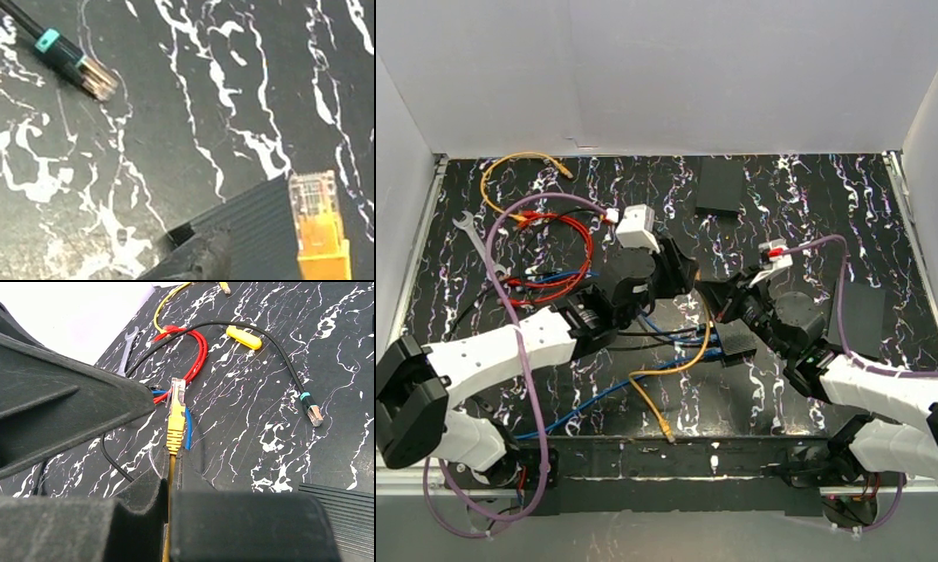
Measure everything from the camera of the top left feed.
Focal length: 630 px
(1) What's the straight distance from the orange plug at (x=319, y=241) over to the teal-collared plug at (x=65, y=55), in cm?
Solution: Roughly 21.6 centimeters in a straight line.
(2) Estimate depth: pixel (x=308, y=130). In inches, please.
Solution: That's 15.5 inches.
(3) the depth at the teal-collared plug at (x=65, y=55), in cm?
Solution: The teal-collared plug at (x=65, y=55) sits about 33.9 centimeters away.
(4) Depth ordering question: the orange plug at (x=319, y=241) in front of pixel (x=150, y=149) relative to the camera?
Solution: Yes
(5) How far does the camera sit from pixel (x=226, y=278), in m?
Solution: Roughly 0.149 meters.
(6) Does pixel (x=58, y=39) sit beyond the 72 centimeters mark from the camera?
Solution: No
